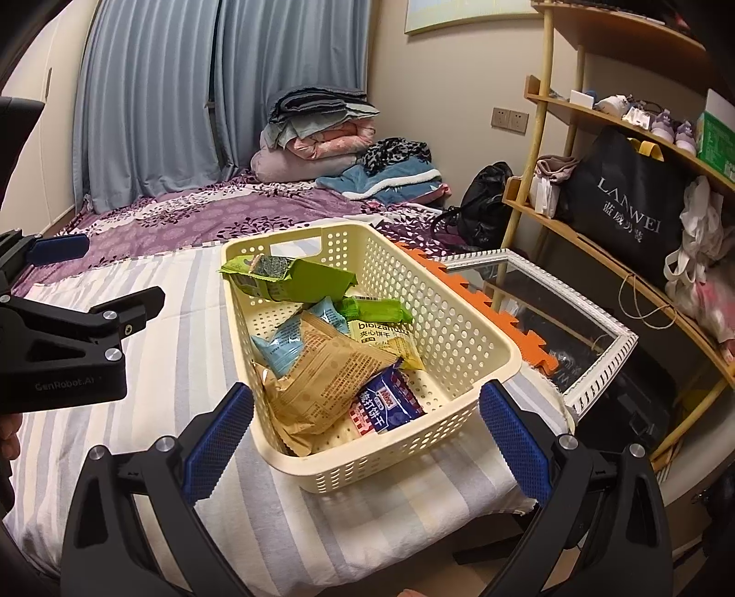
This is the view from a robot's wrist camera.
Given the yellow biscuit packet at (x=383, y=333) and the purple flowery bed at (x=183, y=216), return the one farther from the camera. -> The purple flowery bed.
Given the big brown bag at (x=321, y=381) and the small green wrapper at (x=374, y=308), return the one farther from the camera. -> The small green wrapper.
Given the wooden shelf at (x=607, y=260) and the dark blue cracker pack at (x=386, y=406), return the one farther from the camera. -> The wooden shelf.
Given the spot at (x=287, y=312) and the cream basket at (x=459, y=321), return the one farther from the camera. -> The spot at (x=287, y=312).
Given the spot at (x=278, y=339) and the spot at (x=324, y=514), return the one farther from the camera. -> The spot at (x=278, y=339).
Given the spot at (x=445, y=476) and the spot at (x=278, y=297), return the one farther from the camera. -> The spot at (x=278, y=297).
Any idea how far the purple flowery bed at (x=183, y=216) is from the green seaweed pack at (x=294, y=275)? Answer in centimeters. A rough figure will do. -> 103 cm.
